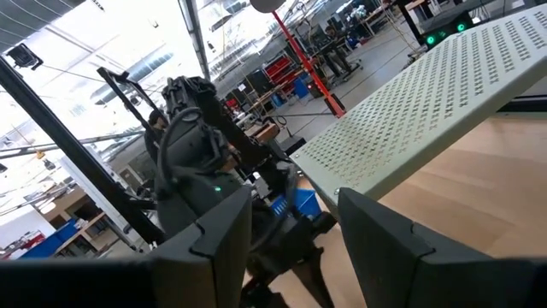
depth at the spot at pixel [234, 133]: 66.9 centimeters
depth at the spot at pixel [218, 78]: 511.8 centimeters
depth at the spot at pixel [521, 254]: 25.4 centimeters
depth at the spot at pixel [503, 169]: 35.6 centimeters
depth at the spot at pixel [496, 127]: 43.8 centimeters
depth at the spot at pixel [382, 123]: 31.0 centimeters
